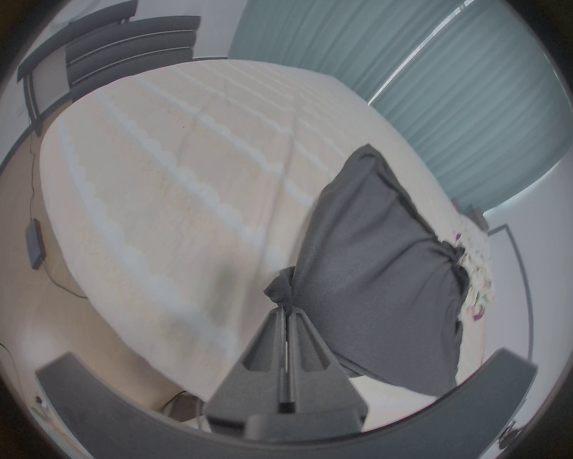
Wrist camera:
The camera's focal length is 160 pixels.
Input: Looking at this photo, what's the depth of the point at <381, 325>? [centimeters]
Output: 14.7 centimeters
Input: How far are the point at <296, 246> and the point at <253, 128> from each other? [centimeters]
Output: 16.5 centimeters
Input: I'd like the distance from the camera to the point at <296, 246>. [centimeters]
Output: 14.1 centimeters
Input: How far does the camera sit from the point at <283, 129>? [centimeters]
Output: 20.8 centimeters
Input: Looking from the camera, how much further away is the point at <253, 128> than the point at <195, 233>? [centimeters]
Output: 7.5 centimeters
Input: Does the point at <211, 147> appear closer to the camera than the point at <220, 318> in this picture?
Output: no
